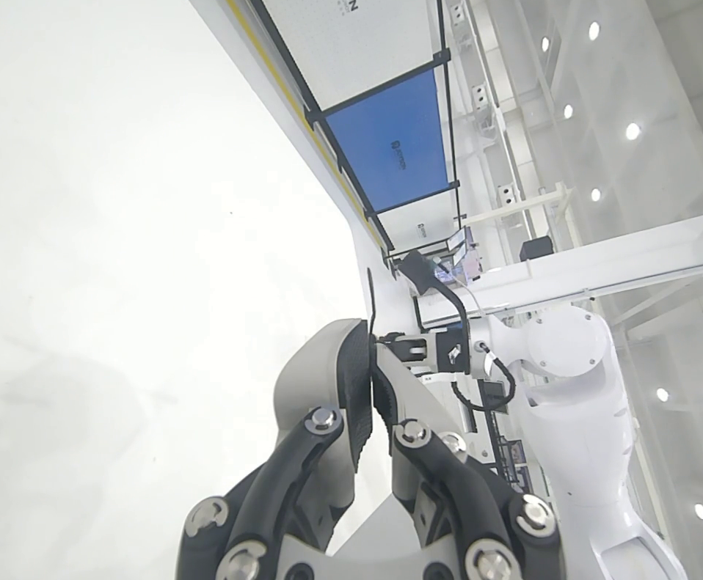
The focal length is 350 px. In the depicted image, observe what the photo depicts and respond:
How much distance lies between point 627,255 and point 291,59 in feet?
8.651

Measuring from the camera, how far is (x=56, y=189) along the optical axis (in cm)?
19.9

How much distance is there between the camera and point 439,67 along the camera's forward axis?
248.4 cm

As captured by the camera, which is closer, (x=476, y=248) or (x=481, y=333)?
(x=481, y=333)

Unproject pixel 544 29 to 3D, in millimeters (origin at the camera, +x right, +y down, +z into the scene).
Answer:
(2249, -3029, 4228)

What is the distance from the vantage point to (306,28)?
207.5cm

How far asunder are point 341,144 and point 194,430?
109.96 inches

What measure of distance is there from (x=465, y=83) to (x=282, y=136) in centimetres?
458.1

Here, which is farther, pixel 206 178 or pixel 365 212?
pixel 365 212

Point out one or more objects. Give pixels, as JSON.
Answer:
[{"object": "zip tie", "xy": [370, 296]}]

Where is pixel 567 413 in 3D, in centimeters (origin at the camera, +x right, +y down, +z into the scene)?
(22.2, 12.6, 32.8)

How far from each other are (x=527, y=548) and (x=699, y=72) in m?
3.779

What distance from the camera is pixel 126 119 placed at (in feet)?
0.872

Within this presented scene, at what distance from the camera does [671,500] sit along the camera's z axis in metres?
3.180

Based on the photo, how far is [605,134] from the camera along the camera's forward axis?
3516mm

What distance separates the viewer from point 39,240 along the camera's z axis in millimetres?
182

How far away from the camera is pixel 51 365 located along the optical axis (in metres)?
0.167

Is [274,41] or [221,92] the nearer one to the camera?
[221,92]
